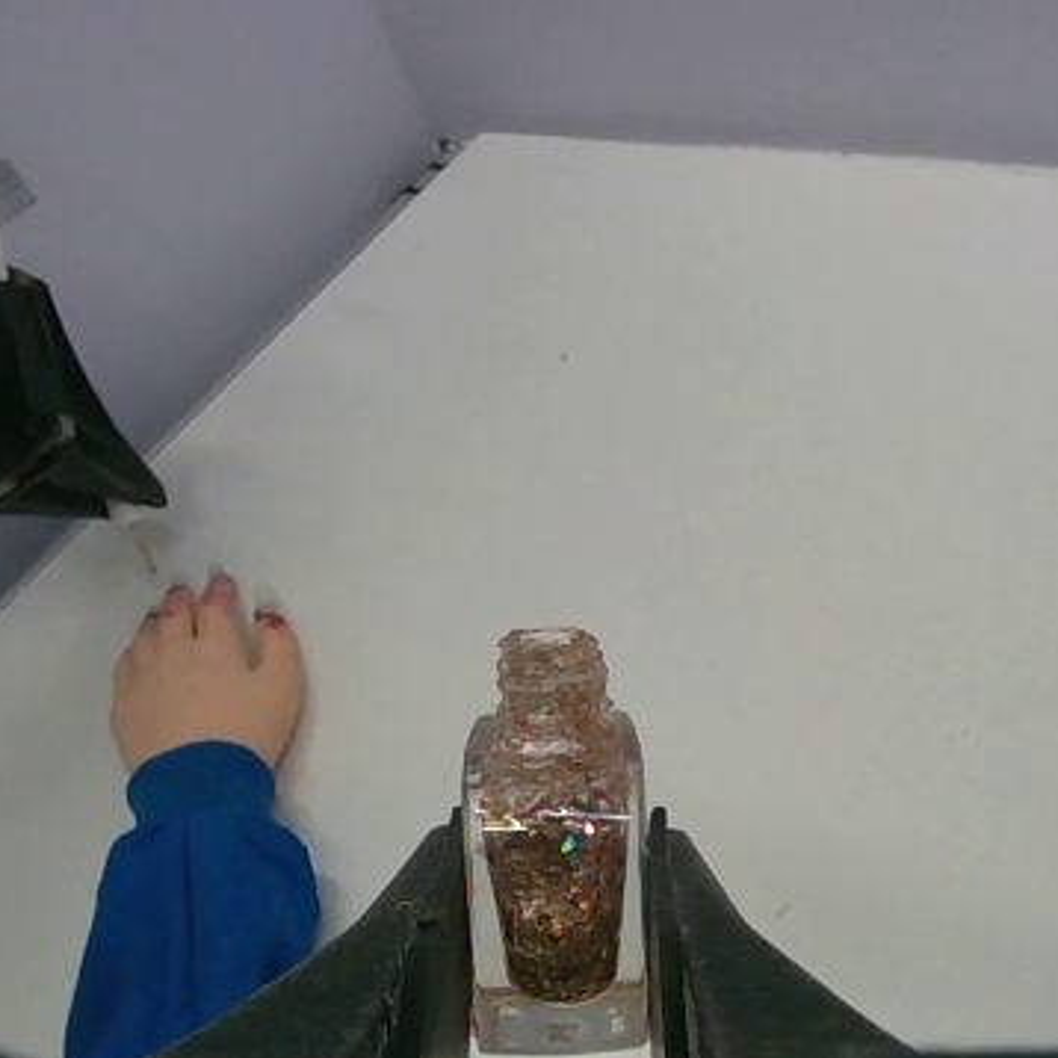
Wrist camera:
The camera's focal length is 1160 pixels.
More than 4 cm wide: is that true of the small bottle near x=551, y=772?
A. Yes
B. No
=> B
